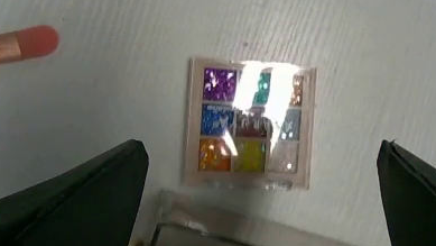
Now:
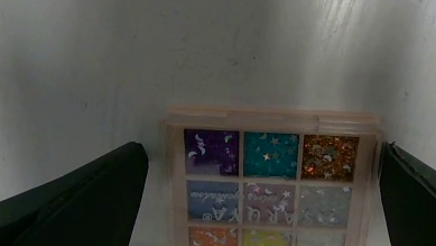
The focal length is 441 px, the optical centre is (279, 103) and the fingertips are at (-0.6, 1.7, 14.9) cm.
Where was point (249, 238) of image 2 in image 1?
[238, 150]
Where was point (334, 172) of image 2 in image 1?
[290, 101]
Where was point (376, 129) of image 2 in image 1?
[313, 73]
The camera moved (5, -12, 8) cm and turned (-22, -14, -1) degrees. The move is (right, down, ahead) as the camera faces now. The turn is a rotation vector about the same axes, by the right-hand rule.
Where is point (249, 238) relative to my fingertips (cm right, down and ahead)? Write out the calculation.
Same point in image 1: (238, 150)
Lens distortion: small
Without the rotation = (238, 150) rotated by (22, 14, 1) degrees = (349, -24)
Disparity in y = -24 - 238 = -262 px
Pixels from centre = -24 - 103 = -127 px
Depth = (focal length * move down - pixels from centre * move ahead) / disparity = (441 * (-12) - (-127) * 8) / (-262) = (-5292 - (-1016)) / (-262) = -4276 / (-262) = 16.3 cm
Right of the camera = (x - centre x) * depth / focal length = (249 - 279) * 16.3 / 441 = -1.1 cm
Down from the camera = (y - centre y) * depth / focal length = (238 - 103) * 16.3 / 441 = 5.0 cm
Offset = (right, down, depth) - fingertips = (-1.1, 5.0, 16.3) - (-0.6, 1.7, 14.9) = (-0.5, 3.3, 1.4) cm
Would the fingertips close on that exact spot? no
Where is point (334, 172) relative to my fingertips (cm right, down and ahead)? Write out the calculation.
Same point in image 1: (290, 101)
Lens distortion: small
Without the rotation = (290, 101) rotated by (22, 14, 1) degrees = (409, -81)
Disparity in y = -81 - 172 = -253 px
Pixels from centre = -81 - 103 = -184 px
Depth = (focal length * move down - pixels from centre * move ahead) / disparity = (441 * (-12) - (-184) * 8) / (-253) = (-5292 - (-1472)) / (-253) = -3820 / (-253) = 15.1 cm
Right of the camera = (x - centre x) * depth / focal length = (334 - 279) * 15.1 / 441 = 1.9 cm
Down from the camera = (y - centre y) * depth / focal length = (172 - 103) * 15.1 / 441 = 2.4 cm
Offset = (right, down, depth) - fingertips = (1.9, 2.4, 15.1) - (-0.6, 1.7, 14.9) = (2.5, 0.7, 0.2) cm
Would the fingertips close on that exact spot? maybe
